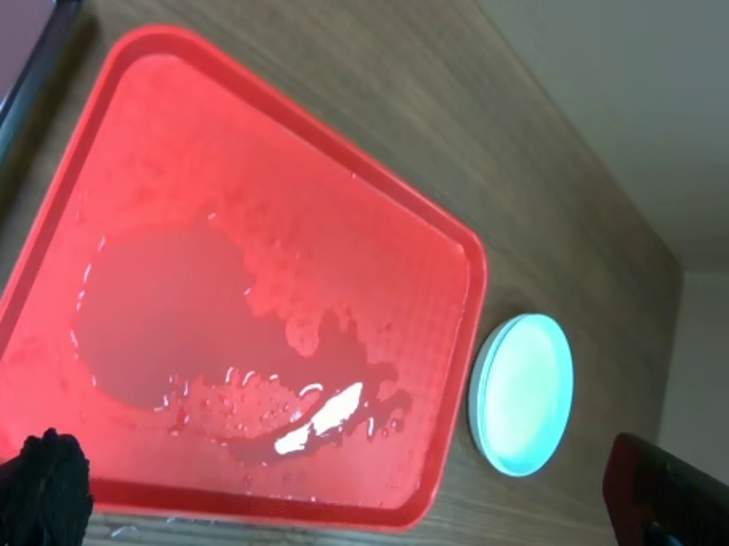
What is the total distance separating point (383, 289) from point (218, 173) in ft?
0.598

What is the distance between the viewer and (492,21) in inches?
22.76

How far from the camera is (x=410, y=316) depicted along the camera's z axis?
496 millimetres

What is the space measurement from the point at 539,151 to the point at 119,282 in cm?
52.0

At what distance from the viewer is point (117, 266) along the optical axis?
31.7 centimetres

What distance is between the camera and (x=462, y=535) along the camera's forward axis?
1.836 ft

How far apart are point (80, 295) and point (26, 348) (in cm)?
4.1

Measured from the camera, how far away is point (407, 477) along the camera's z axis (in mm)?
498

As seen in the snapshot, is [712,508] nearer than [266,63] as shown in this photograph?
Yes

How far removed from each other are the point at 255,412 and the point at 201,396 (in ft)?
0.154

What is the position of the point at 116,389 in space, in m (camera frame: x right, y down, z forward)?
(-0.155, 0.073, 0.317)

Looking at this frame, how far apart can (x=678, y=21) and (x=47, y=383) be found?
0.617 metres

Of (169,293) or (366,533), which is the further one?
(366,533)

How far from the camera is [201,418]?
355 millimetres

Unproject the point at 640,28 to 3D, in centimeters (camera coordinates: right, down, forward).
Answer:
(27.7, -24.7, 53.0)

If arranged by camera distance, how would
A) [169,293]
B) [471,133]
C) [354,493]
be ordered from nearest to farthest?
[169,293], [354,493], [471,133]

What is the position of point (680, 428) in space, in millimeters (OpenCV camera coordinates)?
(551, 272, 918)

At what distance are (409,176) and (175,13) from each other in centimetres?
24.2

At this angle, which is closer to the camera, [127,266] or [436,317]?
[127,266]

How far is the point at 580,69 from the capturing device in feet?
1.993

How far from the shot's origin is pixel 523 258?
24.78 inches

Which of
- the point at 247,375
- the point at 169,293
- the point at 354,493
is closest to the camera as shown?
the point at 169,293

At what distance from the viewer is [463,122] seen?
55.0cm
